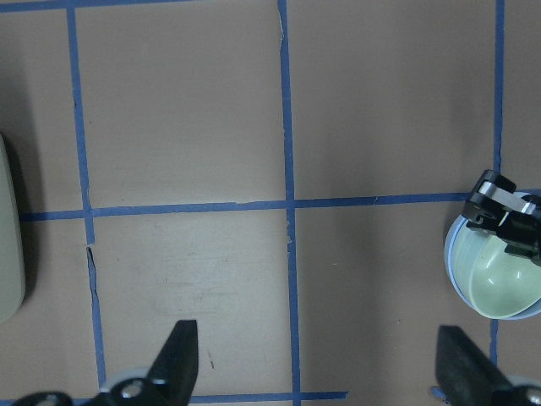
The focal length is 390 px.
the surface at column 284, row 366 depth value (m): 0.480
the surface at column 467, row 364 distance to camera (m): 0.121
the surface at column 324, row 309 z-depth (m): 0.472
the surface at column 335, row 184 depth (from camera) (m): 0.456
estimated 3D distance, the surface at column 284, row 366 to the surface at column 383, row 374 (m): 0.121
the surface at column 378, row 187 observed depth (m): 0.455
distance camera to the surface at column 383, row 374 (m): 0.478
